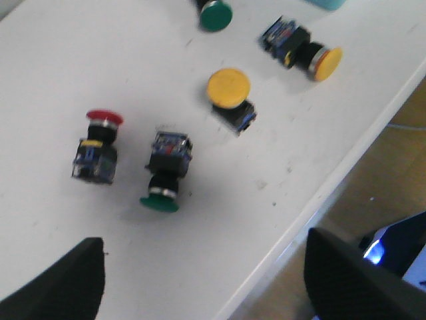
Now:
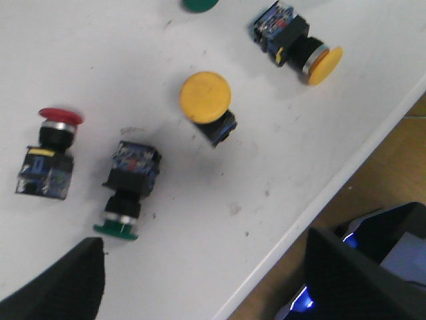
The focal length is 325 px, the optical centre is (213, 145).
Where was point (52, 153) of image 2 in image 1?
[101, 143]
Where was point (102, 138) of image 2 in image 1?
[141, 133]
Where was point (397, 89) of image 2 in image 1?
[396, 76]
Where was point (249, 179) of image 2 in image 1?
[271, 161]
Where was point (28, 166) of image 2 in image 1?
[81, 155]
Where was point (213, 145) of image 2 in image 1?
[238, 133]
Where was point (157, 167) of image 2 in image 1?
[190, 153]
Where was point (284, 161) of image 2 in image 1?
[301, 143]
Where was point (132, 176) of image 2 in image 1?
[169, 159]
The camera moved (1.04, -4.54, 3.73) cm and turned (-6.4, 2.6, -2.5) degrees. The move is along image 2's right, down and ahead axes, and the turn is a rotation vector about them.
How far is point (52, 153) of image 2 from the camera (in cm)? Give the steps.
Same point in image 1: (101, 143)
Lens distortion: small
Without the rotation = (101, 143) rotated by (6.4, -2.6, 2.5) degrees = (84, 101)
Disparity in y = 101 - 153 = -52 px
Pixels from centre = 101 - 145 = -44 px
Depth = (focal length × move down - pixels from centre × move ahead) / disparity = (325 × (-4.54) - (-44) × 3.73) / (-52) = (-1475.5 - (-164.12)) / (-52) = -1311.38 / (-52) = 25.2 cm
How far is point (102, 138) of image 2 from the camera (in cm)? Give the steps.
Same point in image 1: (141, 133)
Lens distortion: small
Without the rotation = (141, 133) rotated by (6.4, -2.6, 2.5) degrees = (126, 92)
Disparity in y = 92 - 138 = -46 px
Pixels from centre = 92 - 145 = -53 px
Depth = (focal length × move down - pixels from centre × move ahead) / disparity = (325 × (-4.54) - (-53) × 3.73) / (-46) = (-1475.5 - (-197.69)) / (-46) = -1277.81 / (-46) = 27.8 cm
